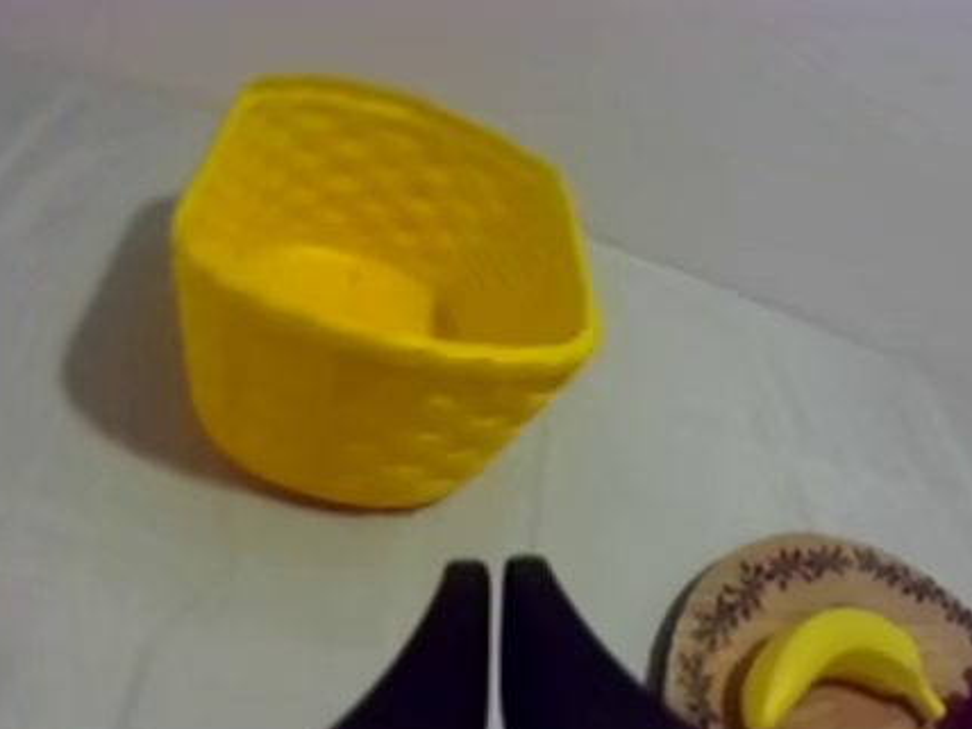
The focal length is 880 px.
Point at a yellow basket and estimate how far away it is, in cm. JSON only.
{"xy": [384, 300], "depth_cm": 54.5}
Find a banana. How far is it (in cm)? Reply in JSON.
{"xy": [845, 643], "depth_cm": 42.3}
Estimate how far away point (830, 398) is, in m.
0.695
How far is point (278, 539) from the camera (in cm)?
39.5
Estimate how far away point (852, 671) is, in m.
0.437
